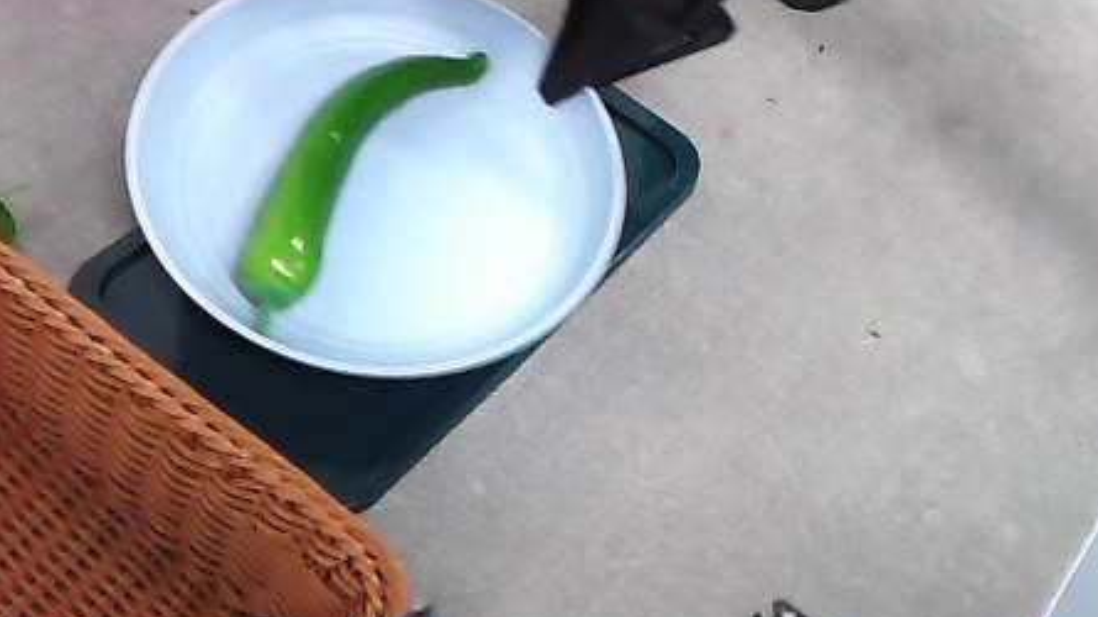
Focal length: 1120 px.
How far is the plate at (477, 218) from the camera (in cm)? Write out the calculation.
True span ≈ 21.6 cm
Opposite edges: (127, 172), (623, 172)
Apparent span = 623 - 127 = 496 px
Depth = focal length * true span / apparent span = 1120 * 21.6 / 496 = 48.8 cm
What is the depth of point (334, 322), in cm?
48.2
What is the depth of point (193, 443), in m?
0.39
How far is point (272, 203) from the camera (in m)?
0.49
